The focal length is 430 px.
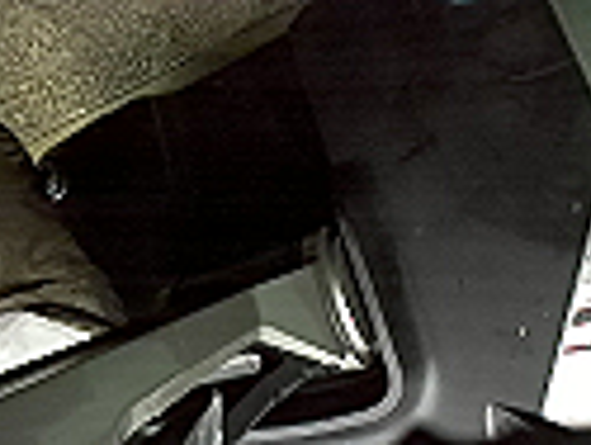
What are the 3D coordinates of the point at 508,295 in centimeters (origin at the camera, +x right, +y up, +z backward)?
(17.7, -6.1, -35.5)

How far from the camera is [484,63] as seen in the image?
374mm

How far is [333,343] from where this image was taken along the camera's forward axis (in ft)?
1.029

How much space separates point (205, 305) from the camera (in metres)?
0.211

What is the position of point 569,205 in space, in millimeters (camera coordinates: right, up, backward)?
(221, 13, -344)

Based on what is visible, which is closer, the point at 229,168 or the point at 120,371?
the point at 120,371

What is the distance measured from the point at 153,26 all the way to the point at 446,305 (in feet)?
2.300

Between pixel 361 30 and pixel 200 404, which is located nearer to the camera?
pixel 200 404

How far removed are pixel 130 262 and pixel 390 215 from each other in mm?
313

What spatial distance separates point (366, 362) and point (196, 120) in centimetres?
32.0

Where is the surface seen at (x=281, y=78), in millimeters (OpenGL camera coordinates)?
(-15, 151, -446)

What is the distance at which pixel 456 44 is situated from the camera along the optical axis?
1.258 feet

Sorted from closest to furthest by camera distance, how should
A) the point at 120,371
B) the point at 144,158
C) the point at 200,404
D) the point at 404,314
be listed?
the point at 200,404 → the point at 120,371 → the point at 404,314 → the point at 144,158

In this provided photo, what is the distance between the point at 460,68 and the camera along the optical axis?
0.381 meters

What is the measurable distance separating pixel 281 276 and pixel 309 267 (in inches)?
1.46

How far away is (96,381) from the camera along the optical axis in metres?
0.142

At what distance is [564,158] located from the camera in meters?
0.347

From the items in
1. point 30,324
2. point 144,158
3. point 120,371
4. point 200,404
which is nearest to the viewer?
point 200,404

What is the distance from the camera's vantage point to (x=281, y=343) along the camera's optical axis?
27.1 centimetres

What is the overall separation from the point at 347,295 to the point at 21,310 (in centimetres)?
23.1

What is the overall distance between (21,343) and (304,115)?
0.306 m

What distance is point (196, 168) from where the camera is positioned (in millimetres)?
484

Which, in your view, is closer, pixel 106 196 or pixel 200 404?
pixel 200 404
